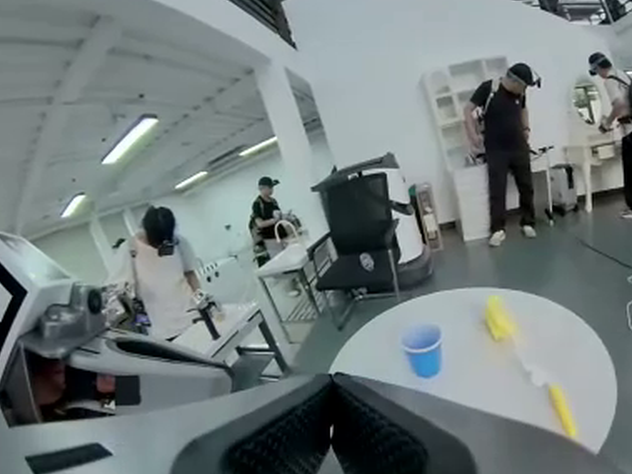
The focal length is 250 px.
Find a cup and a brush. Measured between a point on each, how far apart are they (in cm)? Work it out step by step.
Cup: at (422, 349), depth: about 36.0 cm
Brush: at (524, 356), depth: about 34.6 cm
Difference in the image plane: about 18.5 cm
Depth difference = 36.0 - 34.6 = 1.4 cm
Total distance = sqrt(difference in the image plane^2 + depth difference^2) = sqrt(18.5^2 + 1.4^2) = 18.6 cm
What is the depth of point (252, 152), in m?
4.839
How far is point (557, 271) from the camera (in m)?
1.518
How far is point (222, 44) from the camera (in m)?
1.592
